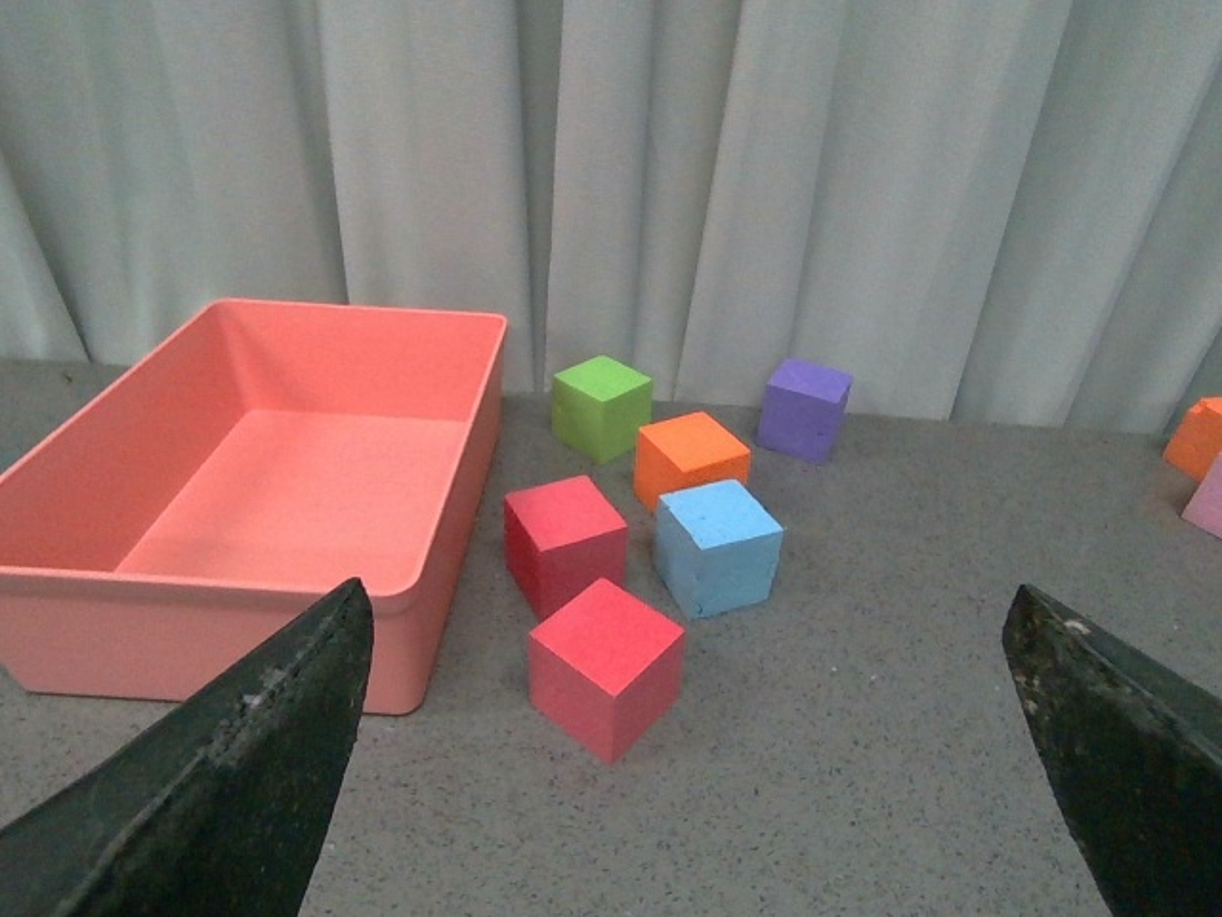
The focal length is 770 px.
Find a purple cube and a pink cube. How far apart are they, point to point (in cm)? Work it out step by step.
Purple cube: pixel (804, 396), depth ≈ 63.2 cm
Pink cube: pixel (604, 654), depth ≈ 38.6 cm
Gap in the image plane ≈ 22.5 cm
Depth gap = 63.2 − 38.6 = 24.6 cm
Straight-line distance = √(gap in the image plane² + depth gap²) = √(22.5² + 24.6²) = 33.3 cm
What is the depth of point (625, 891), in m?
0.344
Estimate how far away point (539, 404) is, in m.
0.716
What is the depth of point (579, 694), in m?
0.386
